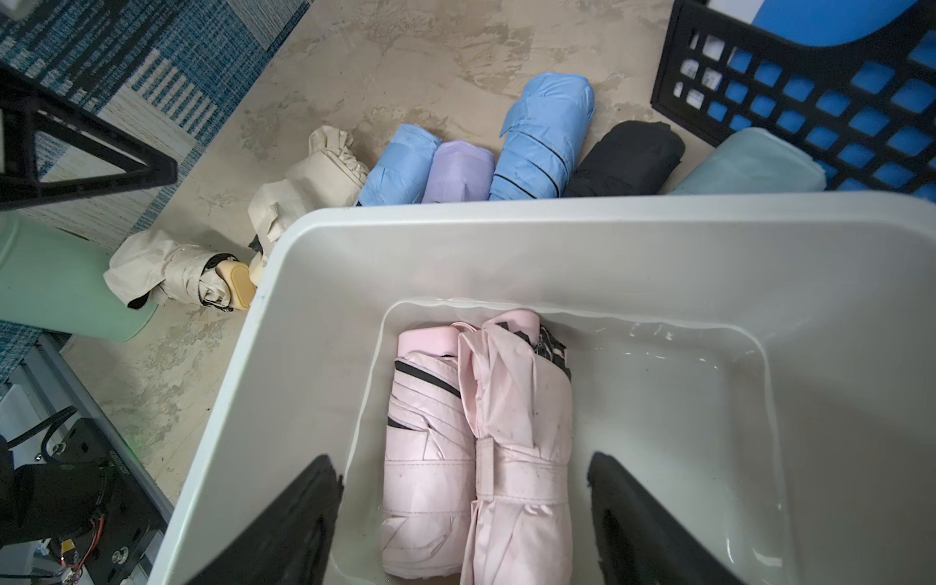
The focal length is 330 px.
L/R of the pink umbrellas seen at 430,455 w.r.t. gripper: left
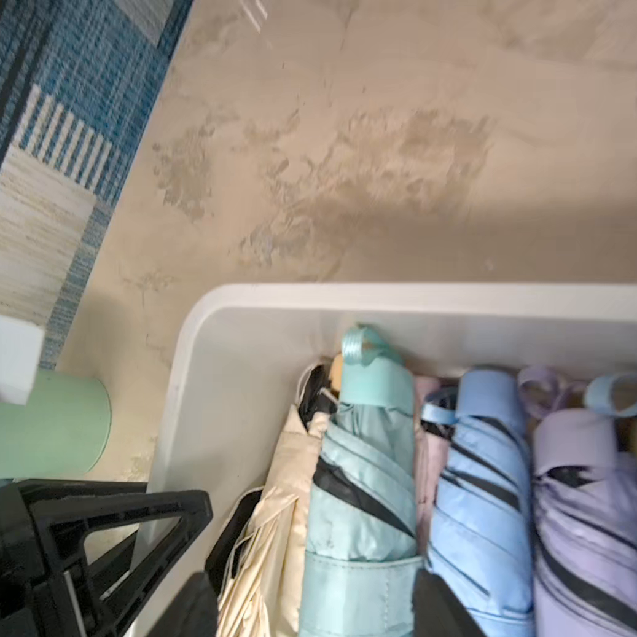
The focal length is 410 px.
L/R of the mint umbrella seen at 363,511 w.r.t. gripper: right
